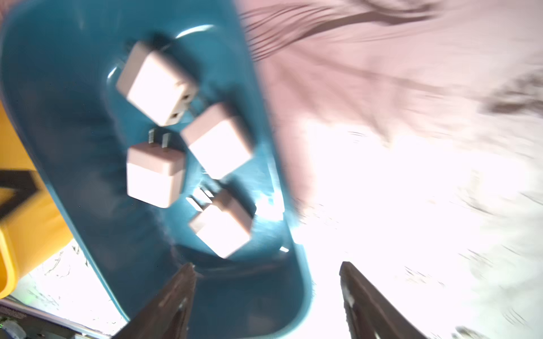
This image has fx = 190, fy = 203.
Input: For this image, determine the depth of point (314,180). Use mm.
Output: I'd estimate 177 mm.
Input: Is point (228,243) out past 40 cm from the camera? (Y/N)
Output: N
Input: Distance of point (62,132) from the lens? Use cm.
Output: Roughly 15.4 cm.
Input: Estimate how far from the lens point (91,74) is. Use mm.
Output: Somewhere near 168 mm.
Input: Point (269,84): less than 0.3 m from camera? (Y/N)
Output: Y
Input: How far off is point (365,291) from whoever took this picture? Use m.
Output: It's roughly 0.073 m from the lens.
